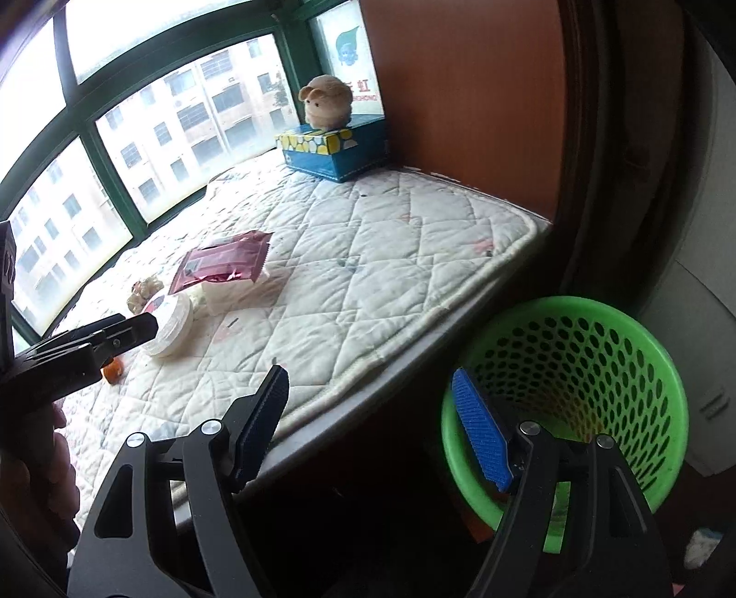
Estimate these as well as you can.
What distance separates pixel x=500, y=332 from the camera?
27.9 centimetres.
Of pixel x=247, y=291 and pixel x=481, y=312, which one is farther from the camera?
Pixel x=247, y=291.
Checking: how far is pixel x=514, y=204 from my camera right now?
31.3 centimetres.
What is the direct line distance between pixel x=481, y=312 and pixel x=247, y=291?
25.4 centimetres.
